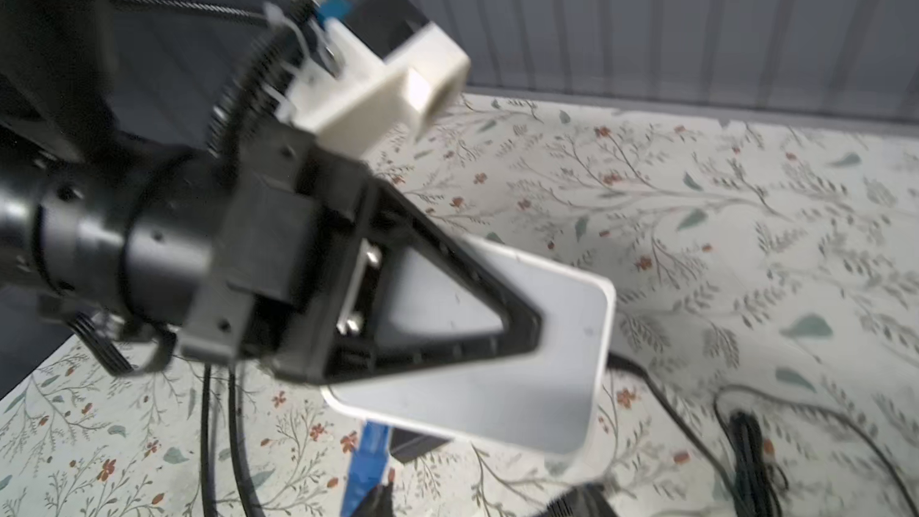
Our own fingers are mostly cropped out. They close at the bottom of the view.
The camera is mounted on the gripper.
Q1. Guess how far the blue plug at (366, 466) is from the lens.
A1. 14.7 centimeters

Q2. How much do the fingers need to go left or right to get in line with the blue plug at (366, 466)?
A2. 4.1 centimeters to the left

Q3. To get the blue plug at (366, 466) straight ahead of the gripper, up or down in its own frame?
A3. Down

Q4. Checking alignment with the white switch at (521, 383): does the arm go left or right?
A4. Right

